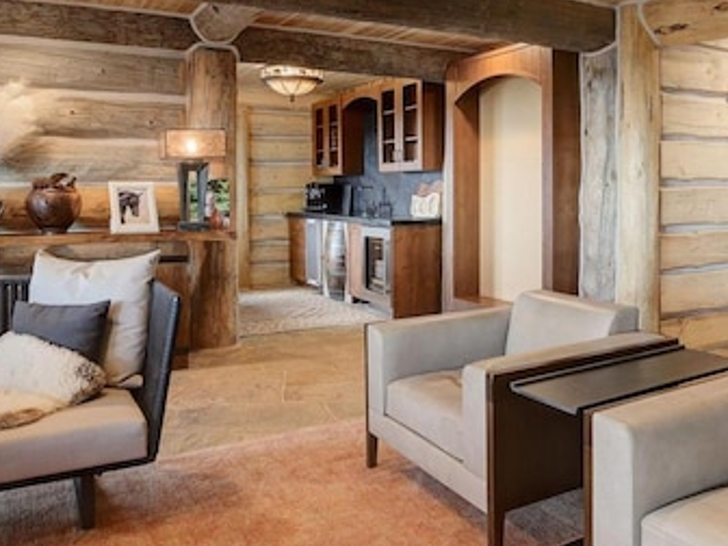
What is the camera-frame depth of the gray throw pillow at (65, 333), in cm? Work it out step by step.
Opposite edges: (9, 329), (109, 329)
True span across the view ~ 39.3 cm
Apparent span = 109 - 9 = 100 px
Focal length ~ 670 px
Depth = focal length * true span / apparent span = 670 * 39.3 / 100 = 263.3 cm
